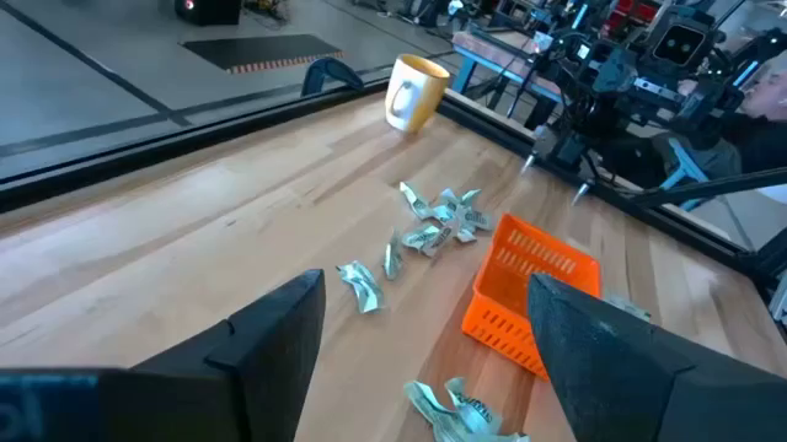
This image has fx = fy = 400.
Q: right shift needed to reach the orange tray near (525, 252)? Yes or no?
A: Yes
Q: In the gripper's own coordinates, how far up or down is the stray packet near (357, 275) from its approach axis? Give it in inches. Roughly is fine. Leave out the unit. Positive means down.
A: 4
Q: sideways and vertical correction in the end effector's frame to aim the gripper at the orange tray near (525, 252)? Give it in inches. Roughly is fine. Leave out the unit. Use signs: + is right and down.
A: [5, 5]
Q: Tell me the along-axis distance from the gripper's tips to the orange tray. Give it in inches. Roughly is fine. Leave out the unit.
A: 12
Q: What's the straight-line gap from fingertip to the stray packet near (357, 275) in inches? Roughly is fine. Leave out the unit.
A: 10
